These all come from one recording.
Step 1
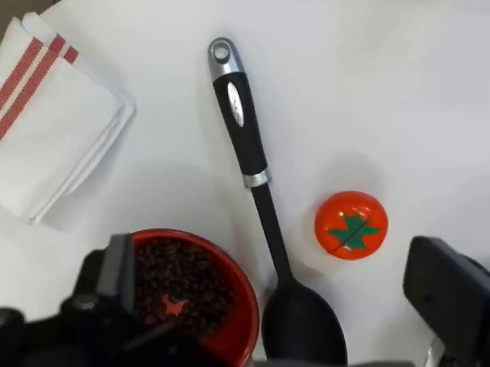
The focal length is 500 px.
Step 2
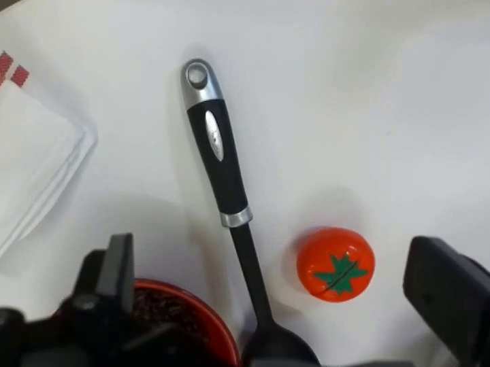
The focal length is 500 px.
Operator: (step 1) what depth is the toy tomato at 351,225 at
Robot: 16.8 in
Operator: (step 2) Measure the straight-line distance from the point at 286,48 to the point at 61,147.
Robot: 7.4 in
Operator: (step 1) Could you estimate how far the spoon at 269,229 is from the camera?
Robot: 17.7 in
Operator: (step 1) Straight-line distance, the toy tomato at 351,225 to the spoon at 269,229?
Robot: 2.7 in
